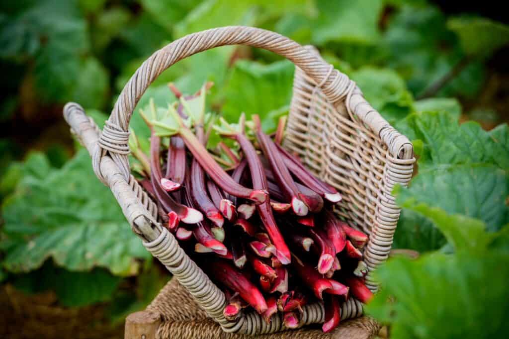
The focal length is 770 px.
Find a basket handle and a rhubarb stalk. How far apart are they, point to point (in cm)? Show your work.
Basket handle: pixel (189, 48), depth ≈ 90.5 cm
Rhubarb stalk: pixel (263, 187), depth ≈ 94.1 cm
Difference across the image ≈ 18.6 cm
Depth difference = 94.1 − 90.5 = 3.6 cm
Total distance = √(difference across the image² + depth difference²) = √(18.6² + 3.6²) = 18.9 cm
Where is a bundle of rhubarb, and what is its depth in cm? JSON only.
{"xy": [250, 214], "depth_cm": 91.4}
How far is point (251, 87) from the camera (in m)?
1.325
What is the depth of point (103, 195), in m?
1.299
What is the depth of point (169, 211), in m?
0.924
